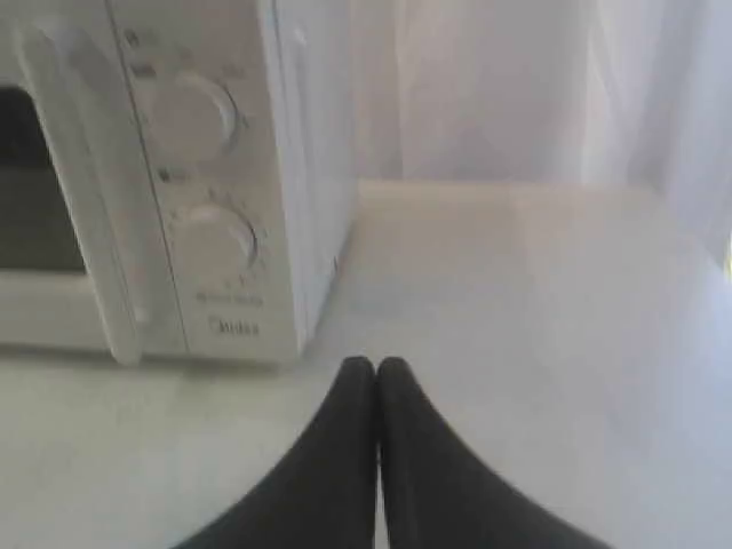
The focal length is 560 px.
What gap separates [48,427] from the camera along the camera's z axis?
37.1cm

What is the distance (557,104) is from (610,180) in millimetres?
127

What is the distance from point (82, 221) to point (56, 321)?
10.8 cm

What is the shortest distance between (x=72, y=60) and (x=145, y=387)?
0.23 m

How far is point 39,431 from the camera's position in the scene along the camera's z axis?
368 millimetres

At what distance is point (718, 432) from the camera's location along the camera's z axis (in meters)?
0.36

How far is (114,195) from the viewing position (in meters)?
0.34

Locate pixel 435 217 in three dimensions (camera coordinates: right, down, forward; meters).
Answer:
(0.081, -0.039, 0.644)

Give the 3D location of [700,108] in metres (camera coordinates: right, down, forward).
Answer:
(0.397, -0.170, 0.673)

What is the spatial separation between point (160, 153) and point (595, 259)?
413 mm

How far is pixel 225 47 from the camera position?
0.30 m

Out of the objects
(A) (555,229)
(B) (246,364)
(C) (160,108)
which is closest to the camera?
(C) (160,108)

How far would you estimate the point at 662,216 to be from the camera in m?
0.63

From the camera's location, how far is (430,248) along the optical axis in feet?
1.90

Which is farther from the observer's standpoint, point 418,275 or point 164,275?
point 418,275

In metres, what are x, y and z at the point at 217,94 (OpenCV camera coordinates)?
(-0.079, -0.085, 0.306)

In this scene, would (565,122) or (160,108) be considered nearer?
(160,108)

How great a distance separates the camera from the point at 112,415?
38.0cm

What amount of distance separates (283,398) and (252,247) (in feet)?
0.37

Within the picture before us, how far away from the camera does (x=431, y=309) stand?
48.2cm

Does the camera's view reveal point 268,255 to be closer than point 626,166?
Yes

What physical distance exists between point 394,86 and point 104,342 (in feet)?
1.60

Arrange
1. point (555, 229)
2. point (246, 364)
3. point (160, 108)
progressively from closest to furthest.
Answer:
1. point (160, 108)
2. point (246, 364)
3. point (555, 229)
